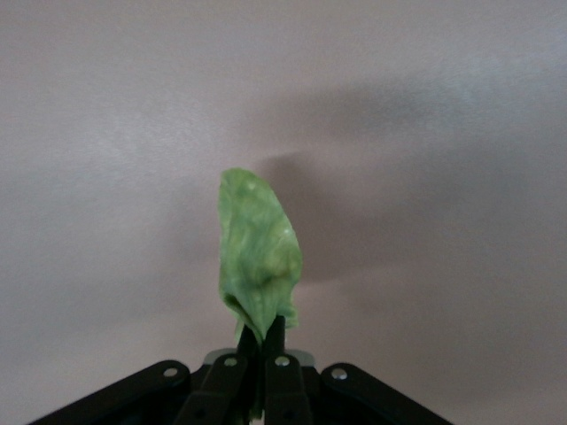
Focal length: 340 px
Q1. Find the true width of the leaf seen at x=259, y=266. Answer in inches. Tell me briefly.
A1. Edge to edge, the leaf seen at x=259, y=266 spans 1.6 in.

Q2. real length of the leaf seen at x=259, y=266? Answer in inches. Answer in a sentence.
A2. The longest visible dimension of the leaf seen at x=259, y=266 is 3.1 in.

Q3. Give me the depth of the leaf seen at x=259, y=266. Answer in inches. Tell me briefly.
A3. The depth at the leaf seen at x=259, y=266 is 6.2 in.

